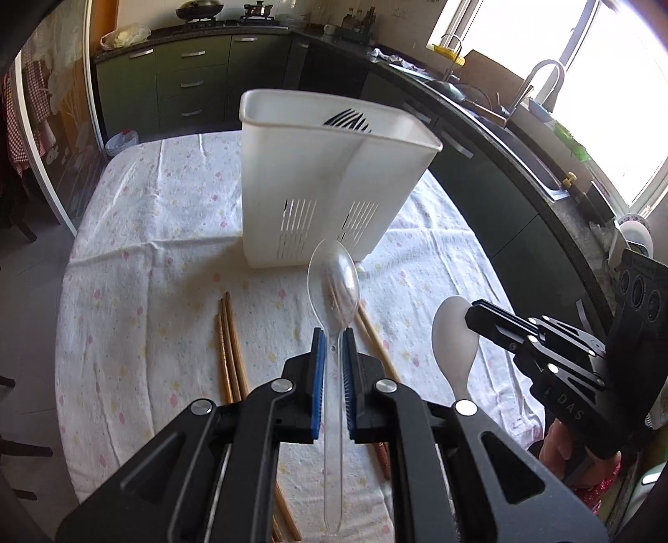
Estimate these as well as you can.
From the lens, the point at column 159, row 160 is about 30 centimeters away.
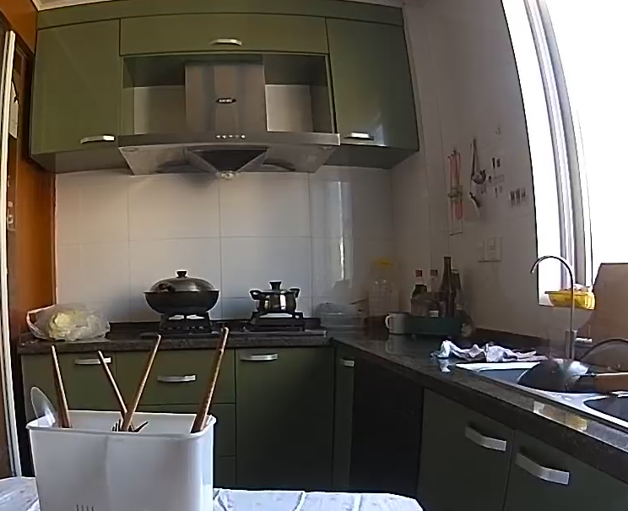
From the lens, the point at column 600, row 334 is about 122 centimeters away.
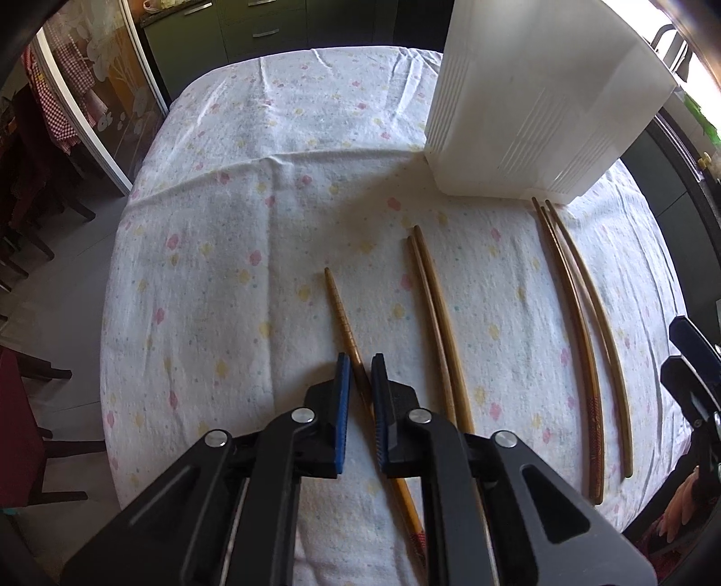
From the lens, the point at column 220, row 406 is about 12 centimeters away.
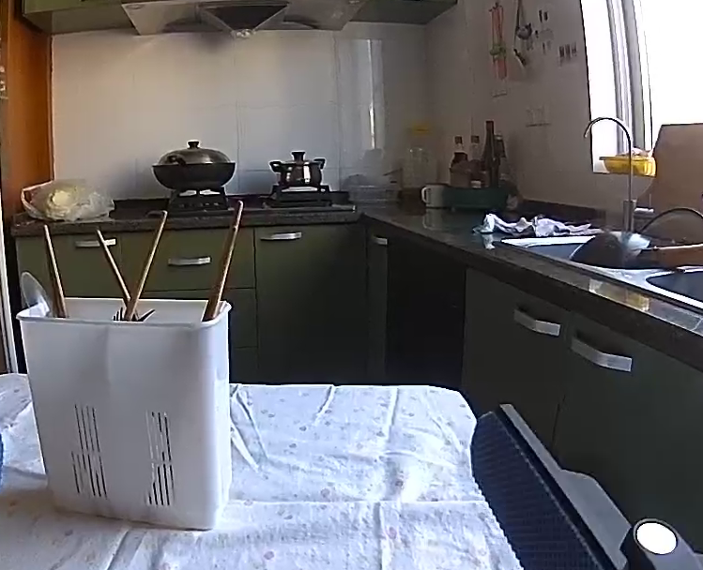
From the lens, the point at column 362, row 252 is about 209 centimeters away.
